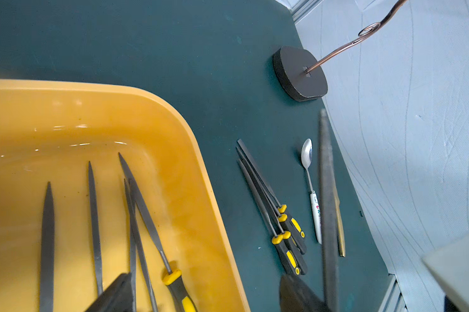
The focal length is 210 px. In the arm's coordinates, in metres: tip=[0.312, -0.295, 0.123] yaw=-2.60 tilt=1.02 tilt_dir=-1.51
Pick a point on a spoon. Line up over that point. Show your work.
Spoon: pixel (307, 147)
Spot straight below the gripper: (131, 275)
Offset right in the picture ≈ 0.296 m
Offset up in the picture ≈ 0.193 m
Picture right, in the arm's axes = (cos(yaw), sin(yaw)) = (cos(-2.60), sin(-2.60)) = (-0.857, -0.516)
Picture up, in the arm's axes = (-sin(yaw), cos(yaw)) = (0.516, -0.857)
Move = offset right × picture right + offset up × picture up = 0.296 × (-0.857, -0.516) + 0.193 × (0.516, -0.857) = (-0.154, -0.318) m
Target = tip + move = (0.312, -0.295) + (-0.154, -0.318) = (0.158, -0.613) m
Distance to move = √((-0.154)² + (-0.318)²) = 0.353 m
Lined up before the move (within 0.02 m)? 0.353 ≥ 0.02, so no
